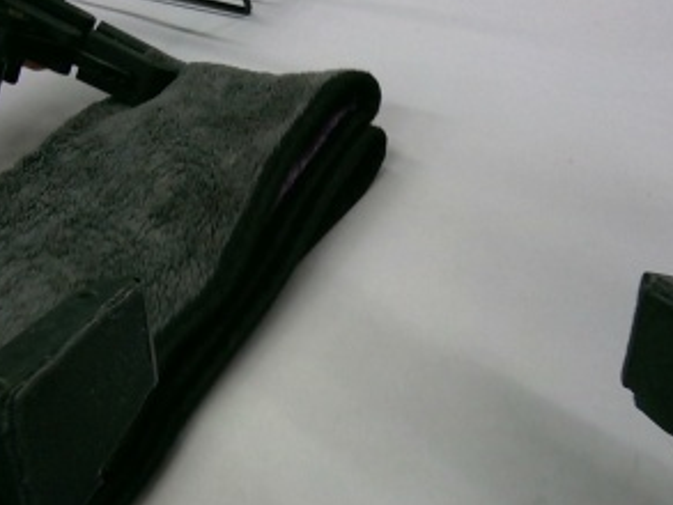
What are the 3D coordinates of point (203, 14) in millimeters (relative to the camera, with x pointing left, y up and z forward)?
(84, 150, 316)

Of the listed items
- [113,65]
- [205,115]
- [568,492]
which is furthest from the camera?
[113,65]

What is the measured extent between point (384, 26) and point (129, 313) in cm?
22.4

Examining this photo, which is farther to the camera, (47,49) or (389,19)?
(389,19)

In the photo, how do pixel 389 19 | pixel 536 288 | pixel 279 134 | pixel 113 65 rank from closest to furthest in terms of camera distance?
pixel 536 288
pixel 279 134
pixel 113 65
pixel 389 19

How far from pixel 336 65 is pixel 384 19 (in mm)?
42

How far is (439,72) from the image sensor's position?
8.79 inches

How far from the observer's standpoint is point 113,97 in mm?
239

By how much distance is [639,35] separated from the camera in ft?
0.68

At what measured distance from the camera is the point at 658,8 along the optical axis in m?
0.21

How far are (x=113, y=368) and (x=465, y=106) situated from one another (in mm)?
174

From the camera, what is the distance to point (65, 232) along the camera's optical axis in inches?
7.26

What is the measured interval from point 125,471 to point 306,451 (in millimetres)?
50

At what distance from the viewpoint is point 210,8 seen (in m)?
0.32

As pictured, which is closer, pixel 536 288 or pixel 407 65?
pixel 536 288

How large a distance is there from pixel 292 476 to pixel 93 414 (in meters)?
0.08

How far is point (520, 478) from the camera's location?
12.1cm

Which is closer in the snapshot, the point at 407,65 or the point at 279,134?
the point at 279,134

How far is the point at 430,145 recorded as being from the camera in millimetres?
197

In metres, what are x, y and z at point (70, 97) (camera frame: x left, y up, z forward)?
(0.156, 0.091, 0.294)

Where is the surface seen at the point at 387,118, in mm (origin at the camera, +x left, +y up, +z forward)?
(-22, 57, 213)

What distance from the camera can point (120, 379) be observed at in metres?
0.08

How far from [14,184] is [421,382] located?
184mm
